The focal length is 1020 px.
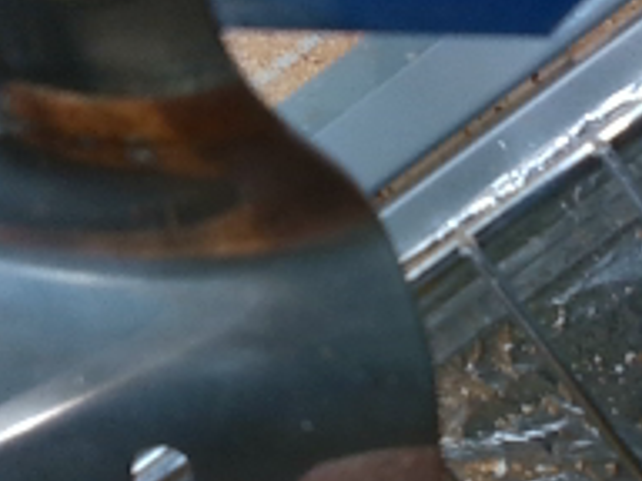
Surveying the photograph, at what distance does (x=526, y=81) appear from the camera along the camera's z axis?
17.2 centimetres

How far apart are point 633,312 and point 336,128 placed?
6.2 cm

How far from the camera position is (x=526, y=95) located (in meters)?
0.17

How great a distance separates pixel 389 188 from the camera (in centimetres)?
17.3

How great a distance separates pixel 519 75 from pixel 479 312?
1.61 inches

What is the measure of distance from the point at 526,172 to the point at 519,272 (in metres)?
0.02

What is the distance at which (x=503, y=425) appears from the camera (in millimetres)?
180

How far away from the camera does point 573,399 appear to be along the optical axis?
0.590 ft

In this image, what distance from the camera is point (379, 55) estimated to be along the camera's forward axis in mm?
175

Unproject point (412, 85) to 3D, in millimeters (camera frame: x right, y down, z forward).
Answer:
(16, -26, 174)

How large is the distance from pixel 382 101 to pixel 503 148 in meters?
0.03

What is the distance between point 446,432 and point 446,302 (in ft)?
0.08

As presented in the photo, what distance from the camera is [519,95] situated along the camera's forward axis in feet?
0.57

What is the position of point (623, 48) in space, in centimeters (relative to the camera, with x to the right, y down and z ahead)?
(4.7, -3.0, 16.0)

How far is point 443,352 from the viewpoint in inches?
7.00

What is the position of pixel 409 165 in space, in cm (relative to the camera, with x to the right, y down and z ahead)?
(1.5, -1.3, 17.3)

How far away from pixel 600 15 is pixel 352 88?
0.141 feet

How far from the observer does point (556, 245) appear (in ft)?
0.57
